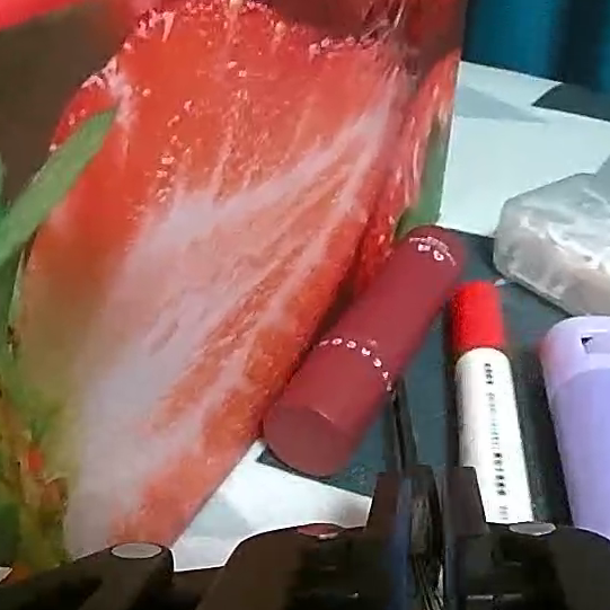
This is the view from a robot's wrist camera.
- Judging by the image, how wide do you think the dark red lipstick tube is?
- 23 mm
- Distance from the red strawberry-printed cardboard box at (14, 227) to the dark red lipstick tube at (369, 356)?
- 125 mm
